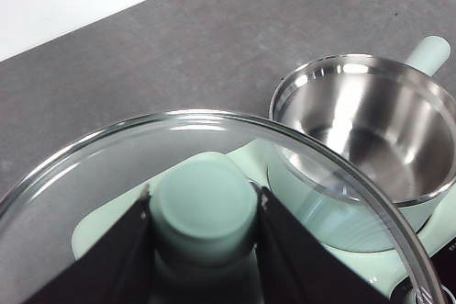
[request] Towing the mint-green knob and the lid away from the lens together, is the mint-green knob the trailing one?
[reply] yes
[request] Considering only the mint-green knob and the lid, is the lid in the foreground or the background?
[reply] the background
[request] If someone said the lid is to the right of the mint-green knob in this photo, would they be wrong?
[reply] yes
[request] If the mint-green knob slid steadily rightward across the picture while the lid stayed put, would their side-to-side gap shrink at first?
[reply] no
